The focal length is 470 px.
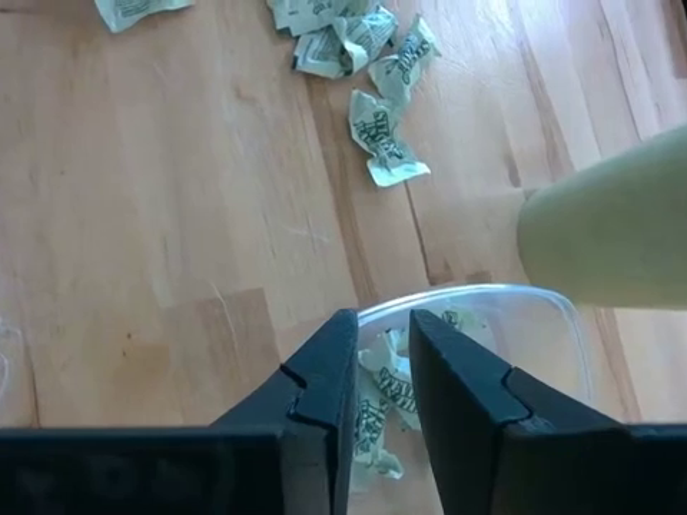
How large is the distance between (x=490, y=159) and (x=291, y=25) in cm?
13.5

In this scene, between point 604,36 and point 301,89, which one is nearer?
point 301,89

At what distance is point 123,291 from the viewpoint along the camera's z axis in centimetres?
17.8

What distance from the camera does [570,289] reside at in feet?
0.857

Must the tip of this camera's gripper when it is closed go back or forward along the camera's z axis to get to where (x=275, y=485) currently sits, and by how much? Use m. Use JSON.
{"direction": "back", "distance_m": 0.074}

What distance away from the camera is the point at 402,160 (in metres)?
0.237

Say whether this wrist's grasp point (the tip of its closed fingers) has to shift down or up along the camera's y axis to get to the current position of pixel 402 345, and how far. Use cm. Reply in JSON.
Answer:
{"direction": "down", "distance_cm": 2.0}

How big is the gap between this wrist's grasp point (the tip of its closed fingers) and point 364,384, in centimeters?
10.0

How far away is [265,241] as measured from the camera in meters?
0.206

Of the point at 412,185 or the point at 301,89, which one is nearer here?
the point at 301,89

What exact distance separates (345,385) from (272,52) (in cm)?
19.4

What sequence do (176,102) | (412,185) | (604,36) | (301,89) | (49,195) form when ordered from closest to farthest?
(49,195) → (176,102) → (301,89) → (412,185) → (604,36)

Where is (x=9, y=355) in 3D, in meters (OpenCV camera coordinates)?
(-0.114, 0.033, 0.159)

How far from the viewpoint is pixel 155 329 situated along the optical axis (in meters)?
0.181

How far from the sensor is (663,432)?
0.121 feet

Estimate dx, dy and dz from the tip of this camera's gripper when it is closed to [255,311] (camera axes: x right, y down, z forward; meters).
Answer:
(-0.049, 0.005, 0.090)

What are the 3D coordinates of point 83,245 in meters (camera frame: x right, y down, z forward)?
(-0.097, -0.005, 0.174)

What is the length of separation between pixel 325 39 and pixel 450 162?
0.306 ft

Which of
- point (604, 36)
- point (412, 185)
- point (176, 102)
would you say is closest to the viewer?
point (176, 102)

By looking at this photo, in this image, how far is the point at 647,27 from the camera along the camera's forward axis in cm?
38.2

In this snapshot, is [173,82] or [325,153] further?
[325,153]

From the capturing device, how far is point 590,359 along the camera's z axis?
0.290m

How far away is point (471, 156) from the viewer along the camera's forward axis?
26.9 cm

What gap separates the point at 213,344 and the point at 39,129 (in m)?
0.104

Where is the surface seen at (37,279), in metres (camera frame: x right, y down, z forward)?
(-0.109, 0.008, 0.166)

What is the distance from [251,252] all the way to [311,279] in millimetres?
30

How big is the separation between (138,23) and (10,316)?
12.7 centimetres
